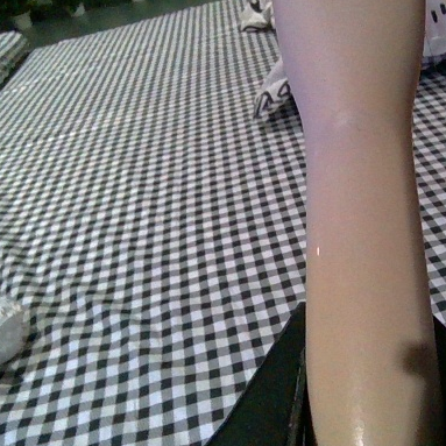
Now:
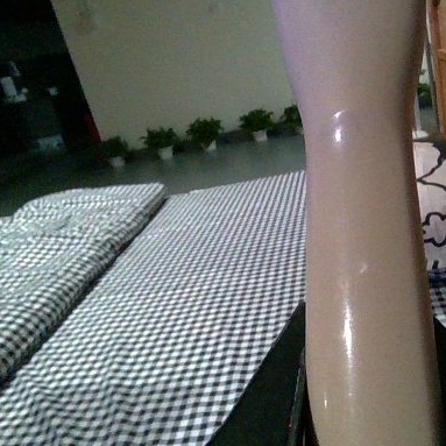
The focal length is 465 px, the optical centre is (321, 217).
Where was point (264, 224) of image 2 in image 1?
[156, 61]
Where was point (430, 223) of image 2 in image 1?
hidden
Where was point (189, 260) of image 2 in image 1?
[69, 106]
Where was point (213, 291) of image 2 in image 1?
[105, 130]
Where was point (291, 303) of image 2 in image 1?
[199, 129]
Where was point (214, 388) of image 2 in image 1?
[123, 218]
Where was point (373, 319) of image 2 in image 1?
moved
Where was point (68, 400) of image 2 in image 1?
out of view
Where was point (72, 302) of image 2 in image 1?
out of view
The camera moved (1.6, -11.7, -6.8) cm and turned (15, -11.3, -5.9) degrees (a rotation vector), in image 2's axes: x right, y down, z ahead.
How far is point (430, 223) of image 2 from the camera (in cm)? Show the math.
Match in image 1: hidden, so can't triangulate
Depth: about 80.6 cm
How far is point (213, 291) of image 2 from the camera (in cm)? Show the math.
Match in image 1: (105, 130)
Lens distortion: small
With the camera's turn undone = (105, 130) rotated by (-15, 11.3, 5.9) degrees = (214, 239)
Shift in y = 239 - 291 = -52 px
Pixels from centre = 239 - 217 = 22 px
Depth = (focal length * move down - pixels from centre * move ahead) / shift = (465 * (-11.7) - 22 * (-6.8)) / (-52) = (-5440.5 - (-149.6)) / (-52) = -5290.9 / (-52) = 101.7 cm
